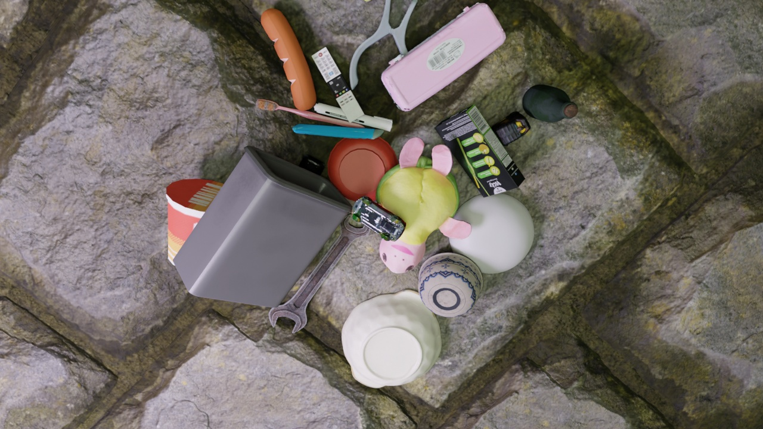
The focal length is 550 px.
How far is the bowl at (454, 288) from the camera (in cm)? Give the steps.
Edges: (450, 252), (450, 317)
Real size ≈ 11.3 cm
Size in pixels = 317 - 252 = 65 px
Depth = focal length · real size / size in pixels = 550 · 11.3 / 65 = 95.6 cm
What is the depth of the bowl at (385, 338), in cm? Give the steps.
Edges: (341, 338), (441, 338)
Real size ≈ 18.4 cm
Size in pixels = 441 - 341 = 100 px
Depth = focal length · real size / size in pixels = 550 · 18.4 / 100 = 101.2 cm
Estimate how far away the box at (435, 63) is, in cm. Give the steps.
Edges: (389, 94), (496, 18)
Real size ≈ 20.7 cm
Size in pixels = √((496 - 389)² + (94 - 18)²) = 131 px
Depth = focal length · real size / size in pixels = 550 · 20.7 / 131 = 86.9 cm
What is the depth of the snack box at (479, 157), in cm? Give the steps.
Edges: (454, 114), (509, 190)
Real size ≈ 15.3 cm
Size in pixels = √((509 - 454)² + (190 - 114)²) = 94 px
Depth = focal length · real size / size in pixels = 550 · 15.3 / 94 = 89.5 cm
